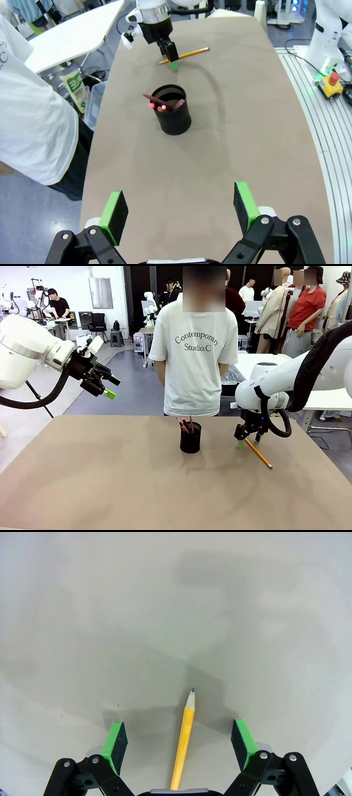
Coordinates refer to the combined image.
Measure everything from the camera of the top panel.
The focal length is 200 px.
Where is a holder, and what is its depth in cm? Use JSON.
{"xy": [176, 121], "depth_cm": 45.7}
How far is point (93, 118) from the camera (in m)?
1.70
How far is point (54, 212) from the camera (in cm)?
147.1
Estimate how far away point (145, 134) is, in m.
0.53
